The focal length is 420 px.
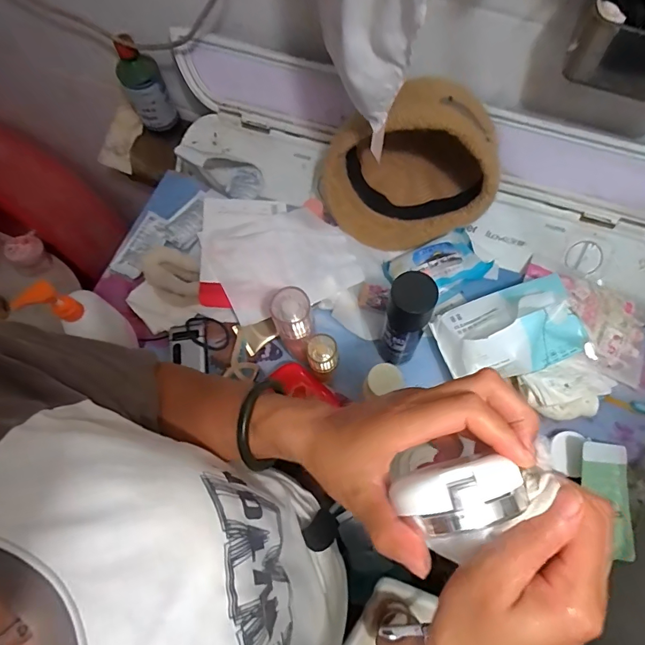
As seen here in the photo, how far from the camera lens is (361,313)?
0.630 m

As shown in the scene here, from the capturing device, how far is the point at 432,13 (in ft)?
1.758

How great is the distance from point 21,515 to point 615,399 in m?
0.661

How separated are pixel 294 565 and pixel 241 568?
133 mm

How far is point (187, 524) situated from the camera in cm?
23.6

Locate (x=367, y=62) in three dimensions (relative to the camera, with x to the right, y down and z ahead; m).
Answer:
(0.043, -0.242, 0.402)

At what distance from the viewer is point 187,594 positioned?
0.220 metres

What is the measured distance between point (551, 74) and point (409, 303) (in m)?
0.370

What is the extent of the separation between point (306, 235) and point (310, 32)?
29.9 centimetres

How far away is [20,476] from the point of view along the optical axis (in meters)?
0.206

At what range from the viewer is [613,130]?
0.554 metres

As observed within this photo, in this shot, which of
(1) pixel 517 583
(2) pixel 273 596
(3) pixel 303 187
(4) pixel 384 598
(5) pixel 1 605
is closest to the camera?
(5) pixel 1 605

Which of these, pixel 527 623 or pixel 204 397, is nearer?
pixel 527 623

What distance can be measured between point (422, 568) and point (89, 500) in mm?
168

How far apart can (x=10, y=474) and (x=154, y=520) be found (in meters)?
0.069

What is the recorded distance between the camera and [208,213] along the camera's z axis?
25.97 inches

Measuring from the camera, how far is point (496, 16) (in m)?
0.497

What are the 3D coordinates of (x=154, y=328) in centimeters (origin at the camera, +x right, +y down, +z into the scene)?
(-24.8, 1.0, 65.2)

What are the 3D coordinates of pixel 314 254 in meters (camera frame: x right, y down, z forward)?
(-0.009, -0.096, 0.606)

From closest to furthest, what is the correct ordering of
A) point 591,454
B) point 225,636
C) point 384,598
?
point 225,636
point 591,454
point 384,598

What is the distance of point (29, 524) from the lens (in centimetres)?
19.7

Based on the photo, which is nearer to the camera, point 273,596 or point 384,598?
point 273,596

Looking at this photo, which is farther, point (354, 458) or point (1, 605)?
point (354, 458)
